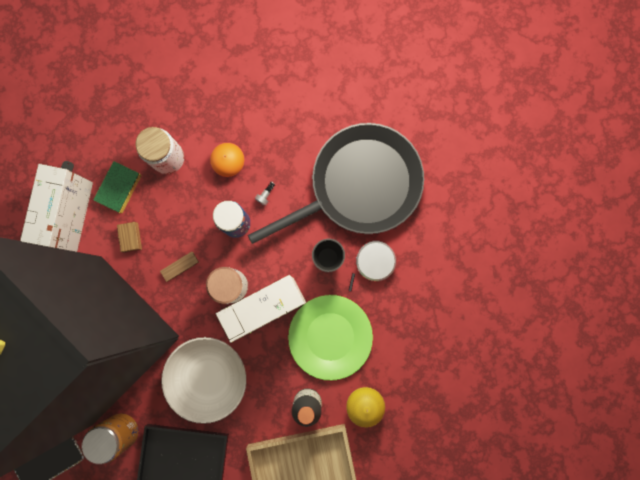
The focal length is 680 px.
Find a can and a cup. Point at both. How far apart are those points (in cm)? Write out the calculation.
Can: pixel (375, 261), depth ≈ 145.8 cm
Cup: pixel (328, 255), depth ≈ 149.0 cm
Offset across the image ≈ 10.1 cm
Depth offset = 149.0 - 145.8 = 3.2 cm
Total distance = √(offset across the image² + depth offset²) = √(10.1² + 3.2²) = 10.6 cm
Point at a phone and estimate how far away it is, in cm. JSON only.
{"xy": [51, 462], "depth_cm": 144.9}
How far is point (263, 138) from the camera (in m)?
1.52
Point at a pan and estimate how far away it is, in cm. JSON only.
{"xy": [362, 181], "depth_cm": 150.3}
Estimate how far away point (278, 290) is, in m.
1.28
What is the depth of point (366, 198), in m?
1.50
